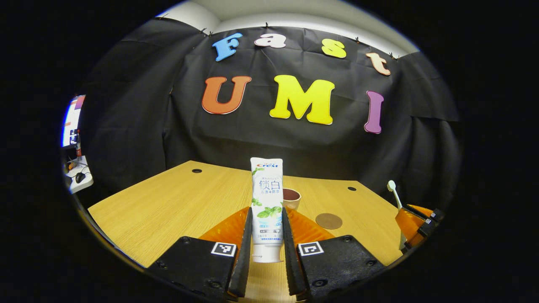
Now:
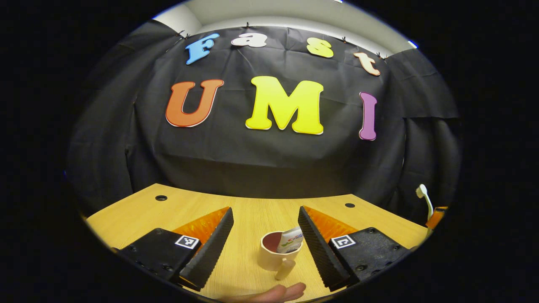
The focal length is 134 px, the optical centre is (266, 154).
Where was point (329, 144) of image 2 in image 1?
[337, 134]
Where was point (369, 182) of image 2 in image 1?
[373, 171]
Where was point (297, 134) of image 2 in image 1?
[311, 123]
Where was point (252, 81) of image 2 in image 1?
[275, 78]
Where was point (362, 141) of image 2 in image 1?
[368, 133]
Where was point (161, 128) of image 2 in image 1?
[198, 114]
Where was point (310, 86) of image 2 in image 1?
[323, 85]
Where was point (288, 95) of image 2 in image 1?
[304, 91]
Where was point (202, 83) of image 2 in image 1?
[232, 78]
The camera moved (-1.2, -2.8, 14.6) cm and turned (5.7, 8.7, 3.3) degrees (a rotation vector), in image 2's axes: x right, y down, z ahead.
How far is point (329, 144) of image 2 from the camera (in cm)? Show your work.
Same point in image 1: (337, 134)
Lens distortion: too large to triangulate
Estimated depth ≈ 55.8 cm
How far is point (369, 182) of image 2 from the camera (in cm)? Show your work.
Same point in image 1: (373, 171)
Lens distortion: too large to triangulate
Estimated depth ≈ 59.0 cm
